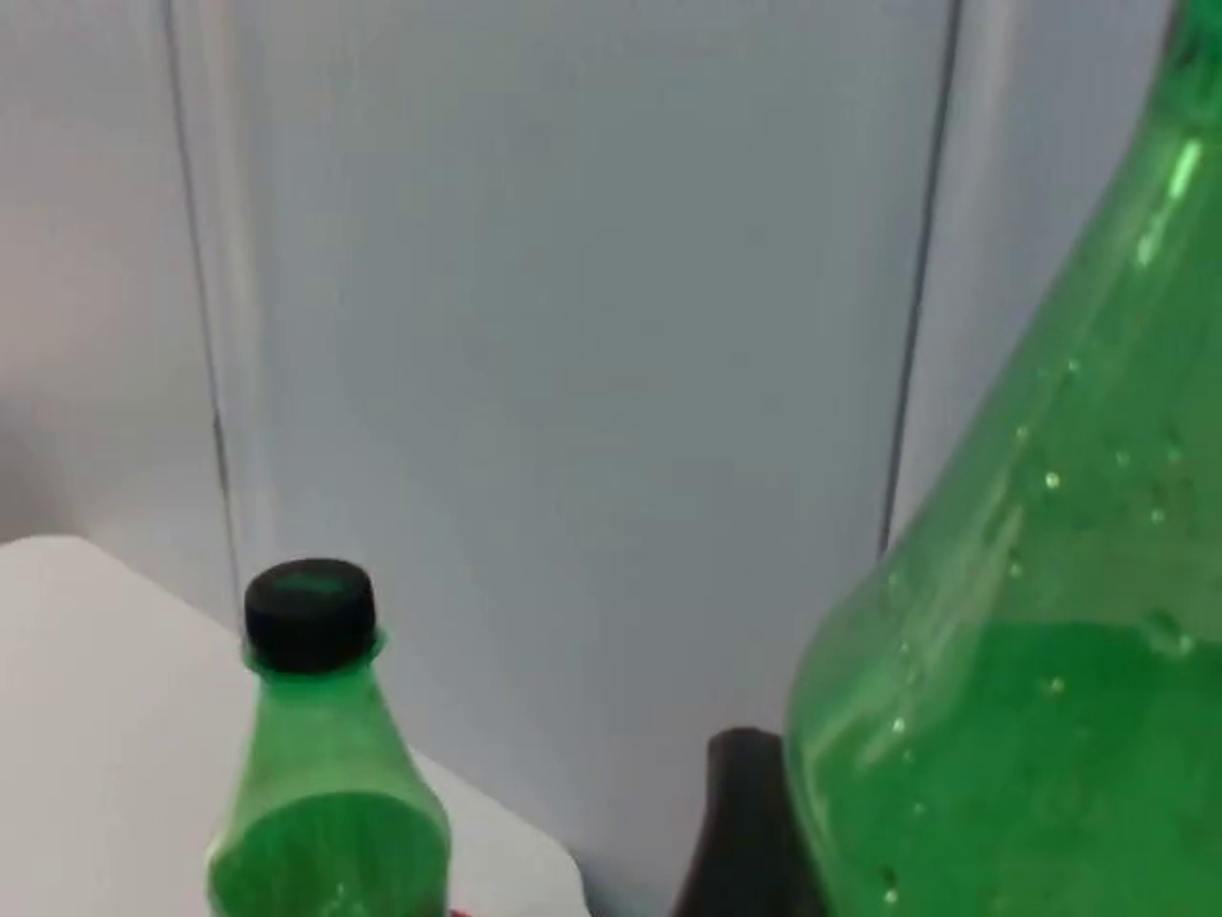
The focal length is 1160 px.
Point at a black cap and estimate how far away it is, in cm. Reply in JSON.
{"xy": [310, 612], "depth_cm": 26.8}
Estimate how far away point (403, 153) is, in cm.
47.9
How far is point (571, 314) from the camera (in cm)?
44.4
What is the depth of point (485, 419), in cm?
49.4
